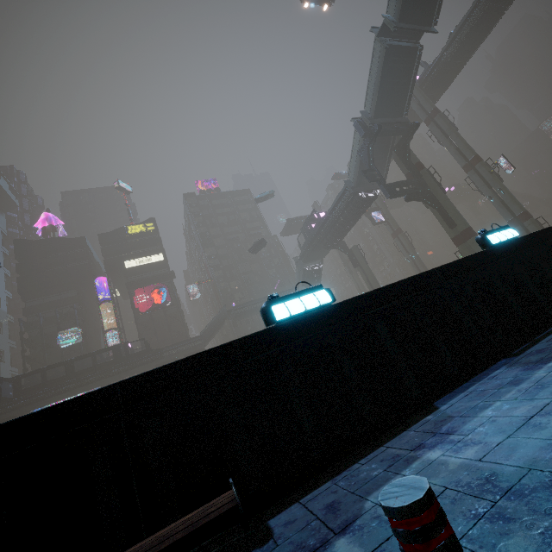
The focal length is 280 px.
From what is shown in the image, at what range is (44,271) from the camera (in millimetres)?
54156

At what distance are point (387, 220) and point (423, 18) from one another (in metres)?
28.6

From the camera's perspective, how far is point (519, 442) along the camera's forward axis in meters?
2.32

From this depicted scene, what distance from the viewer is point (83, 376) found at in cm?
3859

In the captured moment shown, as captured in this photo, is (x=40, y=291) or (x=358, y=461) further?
(x=40, y=291)

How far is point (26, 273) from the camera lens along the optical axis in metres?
53.0

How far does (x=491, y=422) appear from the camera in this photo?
9.45 ft

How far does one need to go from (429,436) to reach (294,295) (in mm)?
2589

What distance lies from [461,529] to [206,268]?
6523 cm

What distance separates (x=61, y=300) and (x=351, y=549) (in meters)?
65.1

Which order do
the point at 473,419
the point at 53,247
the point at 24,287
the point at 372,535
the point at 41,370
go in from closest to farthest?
the point at 372,535 → the point at 473,419 → the point at 41,370 → the point at 24,287 → the point at 53,247

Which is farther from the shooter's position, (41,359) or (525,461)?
(41,359)

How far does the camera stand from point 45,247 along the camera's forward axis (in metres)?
54.9

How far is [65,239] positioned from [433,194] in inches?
2595

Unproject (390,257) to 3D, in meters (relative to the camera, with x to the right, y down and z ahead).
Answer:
(31.70, -5.14, 76.56)

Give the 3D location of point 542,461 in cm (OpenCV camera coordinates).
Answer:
(191, 133, 197)

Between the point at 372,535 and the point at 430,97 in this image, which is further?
the point at 430,97

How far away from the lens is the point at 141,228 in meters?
61.9

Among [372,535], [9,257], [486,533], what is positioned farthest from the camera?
[9,257]

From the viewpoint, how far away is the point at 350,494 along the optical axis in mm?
2693

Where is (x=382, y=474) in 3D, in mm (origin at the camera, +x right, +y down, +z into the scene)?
(1080, 2016, 2799)

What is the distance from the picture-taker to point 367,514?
2.27 meters

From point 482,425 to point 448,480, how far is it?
101 centimetres
